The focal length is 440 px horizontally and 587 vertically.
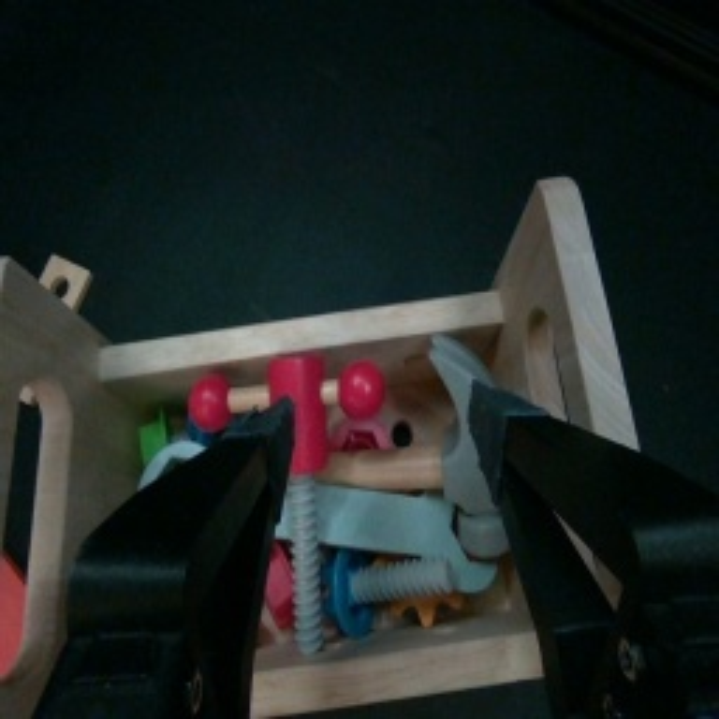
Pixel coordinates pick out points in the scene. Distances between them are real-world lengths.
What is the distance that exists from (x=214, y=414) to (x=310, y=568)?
62mm

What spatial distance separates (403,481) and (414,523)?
13 millimetres

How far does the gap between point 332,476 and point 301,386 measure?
3.9 centimetres

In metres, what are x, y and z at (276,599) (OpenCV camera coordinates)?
(-0.036, 0.077, 0.187)

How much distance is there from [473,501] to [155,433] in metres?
0.150

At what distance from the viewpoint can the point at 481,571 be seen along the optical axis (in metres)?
0.180

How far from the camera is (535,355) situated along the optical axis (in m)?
0.163

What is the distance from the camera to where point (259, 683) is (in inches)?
5.97

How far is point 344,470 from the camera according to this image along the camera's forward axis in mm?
189

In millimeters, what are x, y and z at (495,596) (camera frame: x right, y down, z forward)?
(61, 82, 200)

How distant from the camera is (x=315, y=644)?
167 millimetres

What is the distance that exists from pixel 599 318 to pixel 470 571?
0.095m

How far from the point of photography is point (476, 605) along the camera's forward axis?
200 mm

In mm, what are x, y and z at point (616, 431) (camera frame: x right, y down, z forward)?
(68, 15, 116)

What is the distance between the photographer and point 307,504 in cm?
17.0

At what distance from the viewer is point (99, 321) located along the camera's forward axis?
0.253 metres

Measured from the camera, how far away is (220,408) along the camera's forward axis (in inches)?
7.31
